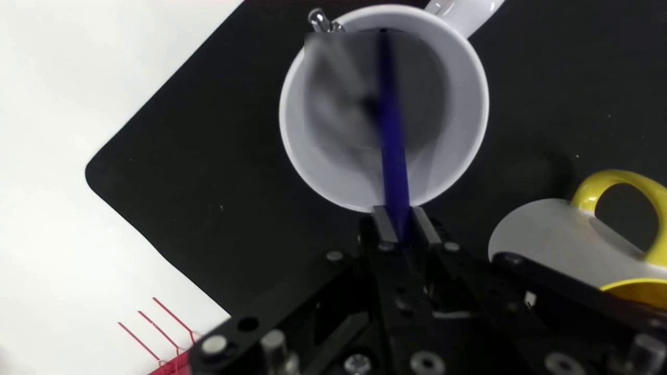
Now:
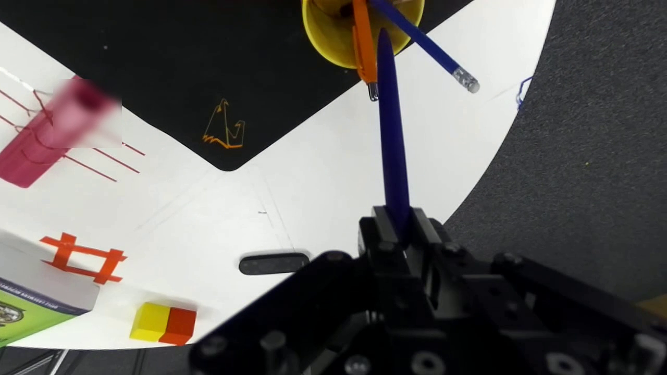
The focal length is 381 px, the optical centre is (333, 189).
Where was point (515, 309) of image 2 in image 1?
on the gripper
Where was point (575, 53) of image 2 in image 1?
out of view
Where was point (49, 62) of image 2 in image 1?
[220, 316]
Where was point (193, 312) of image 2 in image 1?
out of view
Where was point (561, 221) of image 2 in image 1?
out of view
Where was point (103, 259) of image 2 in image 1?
out of view
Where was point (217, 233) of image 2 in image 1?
out of view
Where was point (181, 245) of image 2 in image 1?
out of view
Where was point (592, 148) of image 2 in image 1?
out of view
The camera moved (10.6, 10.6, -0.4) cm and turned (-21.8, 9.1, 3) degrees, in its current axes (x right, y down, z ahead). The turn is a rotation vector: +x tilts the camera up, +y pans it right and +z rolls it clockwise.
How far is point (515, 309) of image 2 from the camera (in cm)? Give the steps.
Same point in image 1: it moves with the camera, so can't triangulate
Depth by eye ≈ 9.1 cm
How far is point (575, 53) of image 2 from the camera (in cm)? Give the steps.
Same point in image 1: out of view, so can't triangulate
Depth by eye ≈ 121.7 cm
